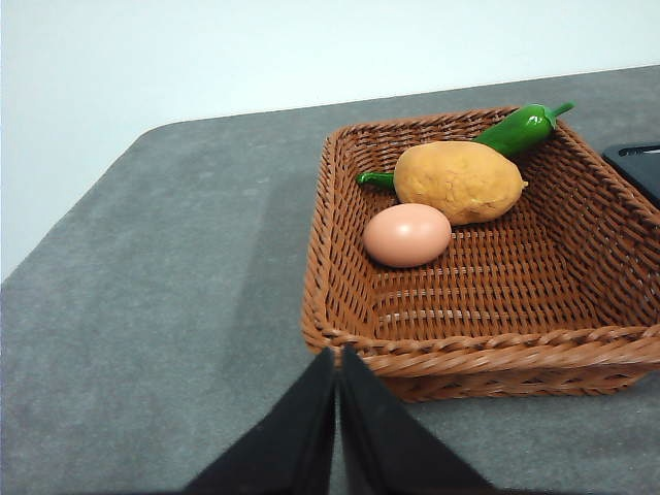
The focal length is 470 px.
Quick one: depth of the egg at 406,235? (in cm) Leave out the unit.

31

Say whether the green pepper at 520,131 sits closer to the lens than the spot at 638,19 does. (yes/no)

Yes.

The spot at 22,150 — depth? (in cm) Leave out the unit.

72

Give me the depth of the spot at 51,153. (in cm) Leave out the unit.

73

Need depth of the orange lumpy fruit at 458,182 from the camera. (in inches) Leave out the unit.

13

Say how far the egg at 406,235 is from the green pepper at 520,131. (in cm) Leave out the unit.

14

